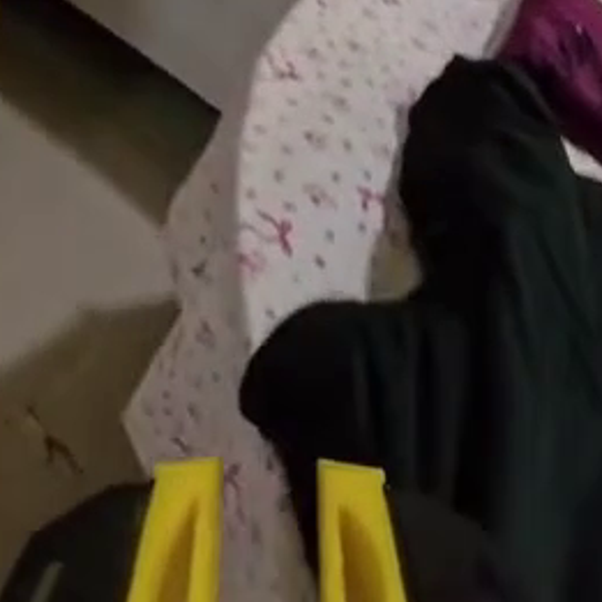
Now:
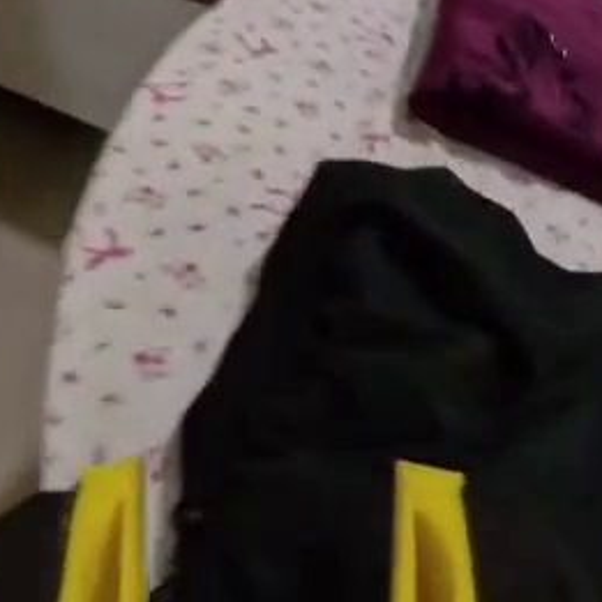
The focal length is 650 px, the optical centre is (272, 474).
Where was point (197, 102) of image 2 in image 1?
[346, 16]
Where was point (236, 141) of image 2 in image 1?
[372, 47]
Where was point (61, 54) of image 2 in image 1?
[154, 0]
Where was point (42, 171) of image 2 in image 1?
[100, 101]
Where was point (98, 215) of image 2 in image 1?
[279, 52]
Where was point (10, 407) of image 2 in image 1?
[29, 295]
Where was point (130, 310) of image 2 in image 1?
[300, 109]
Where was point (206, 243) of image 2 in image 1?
[351, 93]
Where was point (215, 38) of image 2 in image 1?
out of view
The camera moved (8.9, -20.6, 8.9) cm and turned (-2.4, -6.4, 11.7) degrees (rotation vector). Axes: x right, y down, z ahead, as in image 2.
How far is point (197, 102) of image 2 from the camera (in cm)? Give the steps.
Match in image 1: (346, 16)
Lens distortion: too large to triangulate
Depth ≈ 41.5 cm
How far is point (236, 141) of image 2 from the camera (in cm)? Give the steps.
Match in image 1: (372, 47)
Lens distortion: too large to triangulate
Depth ≈ 40.6 cm
